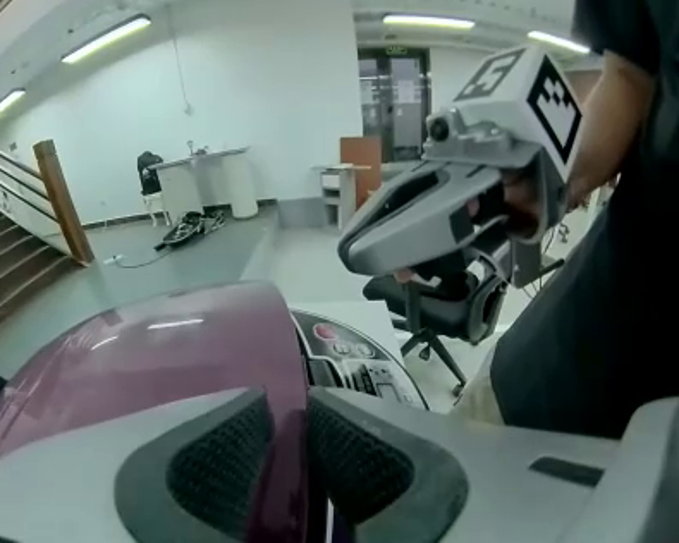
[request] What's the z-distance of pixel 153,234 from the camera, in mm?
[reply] roughly 2350 mm
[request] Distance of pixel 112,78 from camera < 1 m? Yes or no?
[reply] no
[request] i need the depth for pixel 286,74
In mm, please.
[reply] roughly 2287 mm
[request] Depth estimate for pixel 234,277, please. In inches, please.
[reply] roughly 64.7 in
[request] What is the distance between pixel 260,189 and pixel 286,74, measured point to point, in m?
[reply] roughly 1.334 m
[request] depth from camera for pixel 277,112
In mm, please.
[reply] roughly 2480 mm
